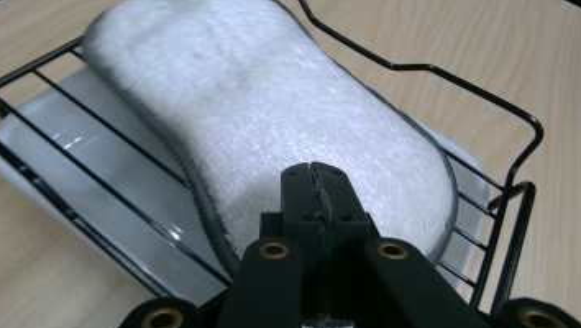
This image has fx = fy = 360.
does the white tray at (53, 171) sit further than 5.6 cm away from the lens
yes

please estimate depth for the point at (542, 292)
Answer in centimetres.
The point at (542, 292) sits about 17.6 cm away.

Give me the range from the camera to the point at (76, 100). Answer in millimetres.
Approximately 154 mm.

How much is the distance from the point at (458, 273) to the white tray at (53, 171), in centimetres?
Approximately 18.3 cm.

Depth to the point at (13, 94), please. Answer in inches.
Approximately 6.8 in.

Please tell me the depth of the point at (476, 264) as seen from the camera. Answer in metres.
0.176 m from the camera.

